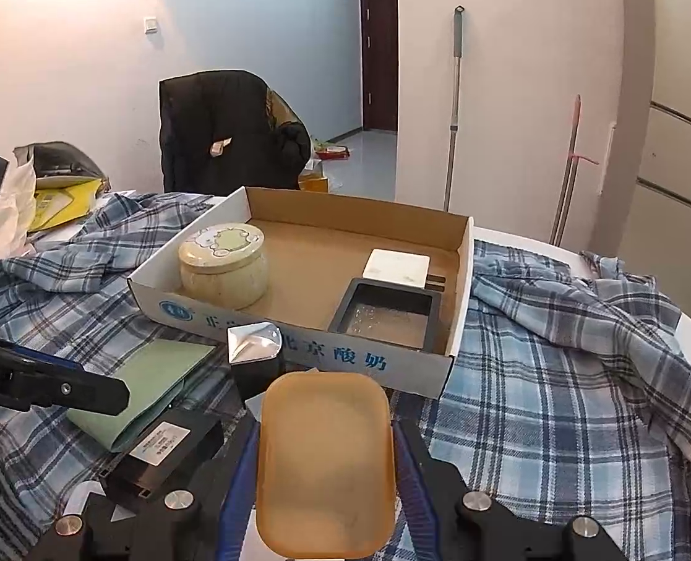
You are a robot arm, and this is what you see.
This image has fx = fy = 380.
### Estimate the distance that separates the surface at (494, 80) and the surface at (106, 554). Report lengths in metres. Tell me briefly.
roughly 1.68 metres

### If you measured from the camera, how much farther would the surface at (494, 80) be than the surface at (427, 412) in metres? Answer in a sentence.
Depth difference is 1.11 metres.

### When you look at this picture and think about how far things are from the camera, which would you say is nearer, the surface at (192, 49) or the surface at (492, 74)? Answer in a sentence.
Pretty sure it's the surface at (492, 74).

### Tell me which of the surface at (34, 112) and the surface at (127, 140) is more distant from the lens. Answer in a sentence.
The surface at (127, 140) sits farther back.

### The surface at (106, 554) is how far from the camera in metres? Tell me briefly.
Estimated at 0.05 metres.

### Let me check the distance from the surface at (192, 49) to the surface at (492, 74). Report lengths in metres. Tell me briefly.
roughly 1.66 metres

